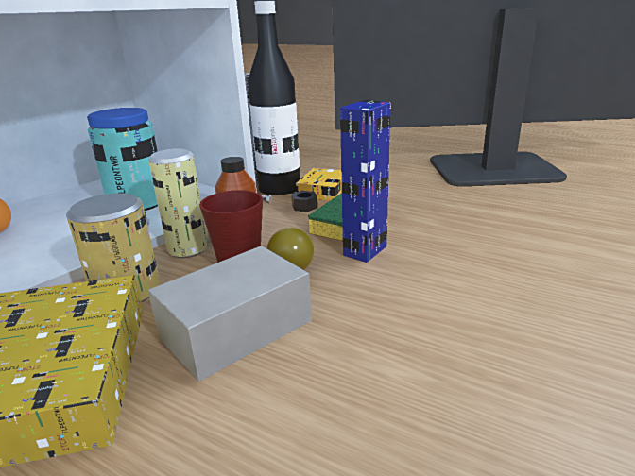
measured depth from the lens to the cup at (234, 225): 55 cm.
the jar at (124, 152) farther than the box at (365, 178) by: 15 cm.
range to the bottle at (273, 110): 75 cm.
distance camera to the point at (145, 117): 70 cm.
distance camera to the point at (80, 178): 86 cm.
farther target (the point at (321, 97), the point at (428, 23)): The point at (321, 97).
